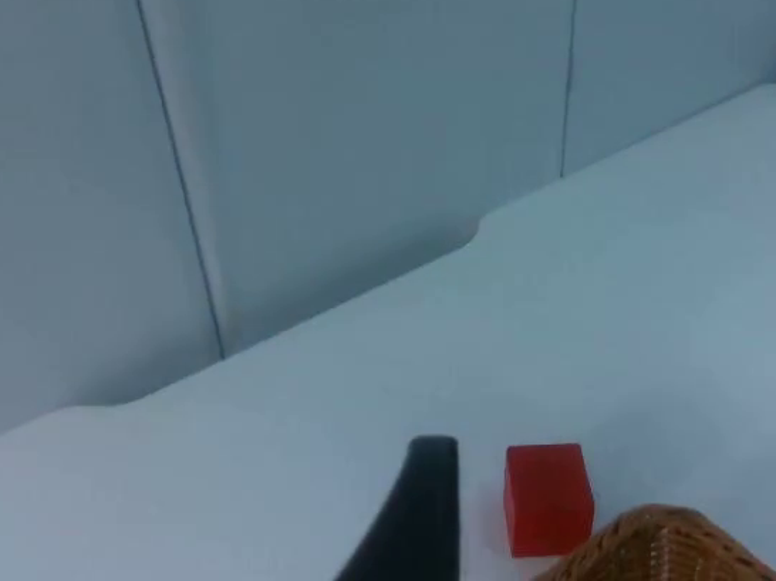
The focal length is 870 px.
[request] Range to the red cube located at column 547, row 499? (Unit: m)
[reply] Close to 0.526 meters.
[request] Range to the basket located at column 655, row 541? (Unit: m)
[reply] Close to 0.487 meters.
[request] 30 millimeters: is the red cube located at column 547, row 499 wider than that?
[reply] yep
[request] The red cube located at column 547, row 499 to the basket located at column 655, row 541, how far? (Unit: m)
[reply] Close to 0.068 meters.
